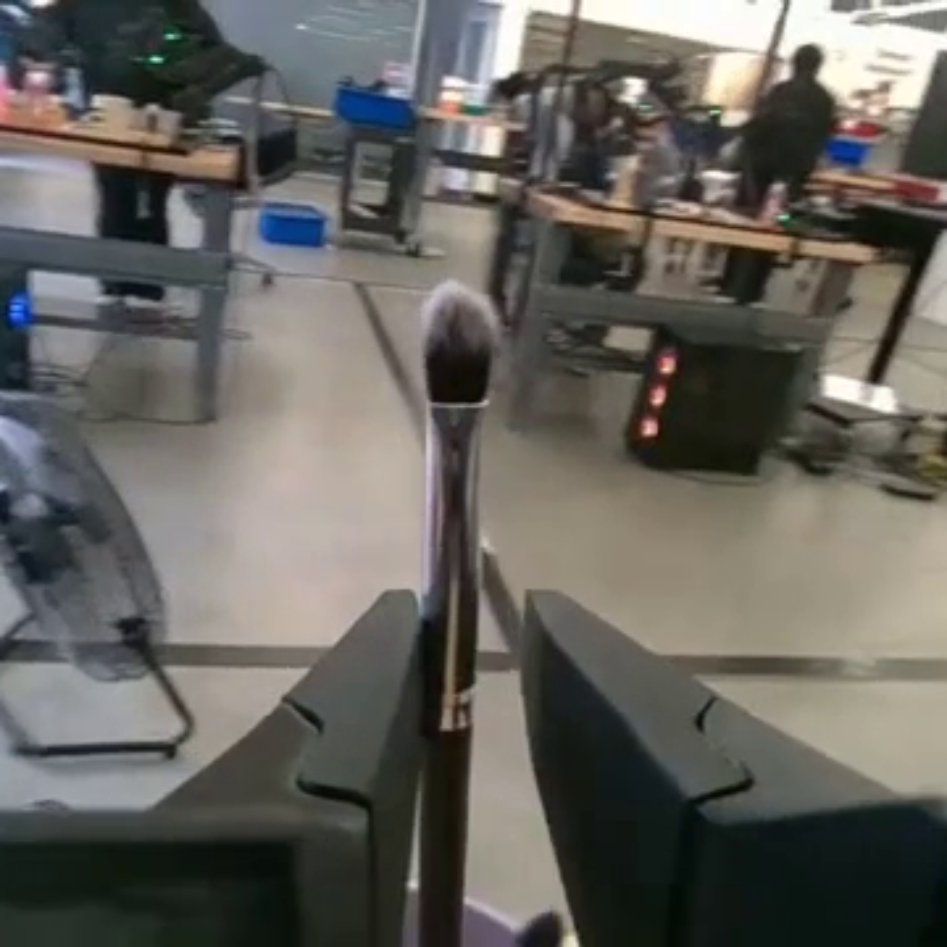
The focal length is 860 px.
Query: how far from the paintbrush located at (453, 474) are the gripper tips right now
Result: 1.1 inches.
